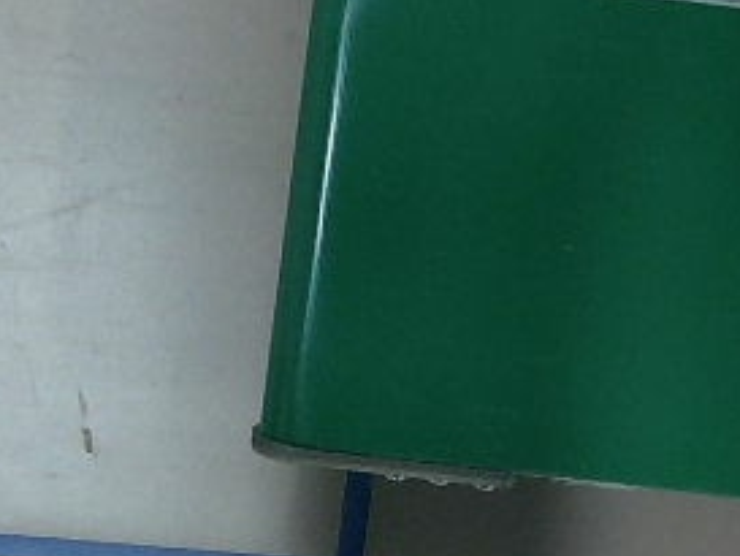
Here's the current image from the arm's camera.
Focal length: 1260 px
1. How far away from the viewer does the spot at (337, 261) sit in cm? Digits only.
38.4
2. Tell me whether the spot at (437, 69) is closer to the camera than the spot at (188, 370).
Yes
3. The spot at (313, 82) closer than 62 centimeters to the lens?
Yes
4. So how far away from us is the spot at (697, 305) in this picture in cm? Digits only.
39.8
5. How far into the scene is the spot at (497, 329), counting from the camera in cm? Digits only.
39.2
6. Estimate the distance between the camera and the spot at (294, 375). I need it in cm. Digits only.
38.8
